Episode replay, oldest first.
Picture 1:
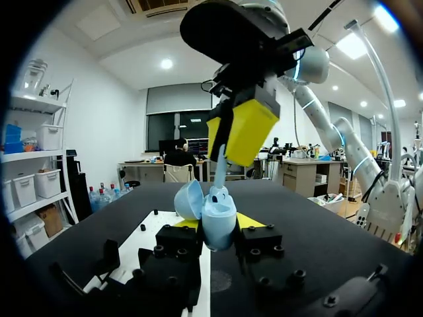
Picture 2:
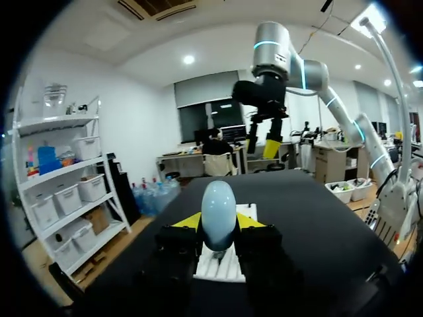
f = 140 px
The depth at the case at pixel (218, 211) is 9 cm.
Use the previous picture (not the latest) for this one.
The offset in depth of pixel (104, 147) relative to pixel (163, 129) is -123 cm.
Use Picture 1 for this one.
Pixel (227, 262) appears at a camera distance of 17 cm.
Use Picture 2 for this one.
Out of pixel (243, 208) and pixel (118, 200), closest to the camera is pixel (243, 208).
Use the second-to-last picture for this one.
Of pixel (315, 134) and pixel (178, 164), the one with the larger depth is pixel (315, 134).
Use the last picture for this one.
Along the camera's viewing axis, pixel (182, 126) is 333 cm out.
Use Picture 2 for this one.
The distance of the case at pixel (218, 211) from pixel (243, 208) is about 38 cm.
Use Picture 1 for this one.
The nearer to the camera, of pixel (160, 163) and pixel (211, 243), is pixel (211, 243).
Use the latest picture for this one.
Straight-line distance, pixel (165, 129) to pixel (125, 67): 176 cm.
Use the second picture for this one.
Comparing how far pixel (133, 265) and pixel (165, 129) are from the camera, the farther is pixel (165, 129).
